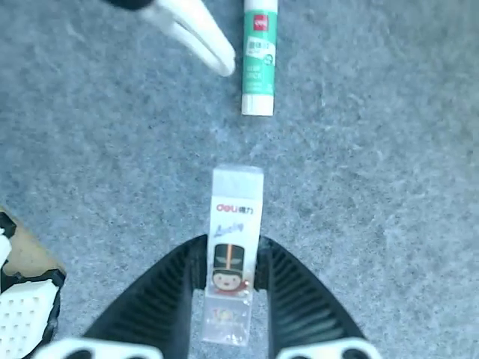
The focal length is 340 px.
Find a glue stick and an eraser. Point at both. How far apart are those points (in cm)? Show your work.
Glue stick: pixel (260, 60), depth: about 20.6 cm
Eraser: pixel (237, 203), depth: about 11.6 cm
Difference across the image: about 8.1 cm
Depth difference = 20.6 - 11.6 = 9.0 cm
Distance = sqrt(difference across the image^2 + depth difference^2) = sqrt(8.1^2 + 9.0^2) = 12.1 cm
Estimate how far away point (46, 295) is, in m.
0.23
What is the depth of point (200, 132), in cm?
22.8
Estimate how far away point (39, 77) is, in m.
0.22
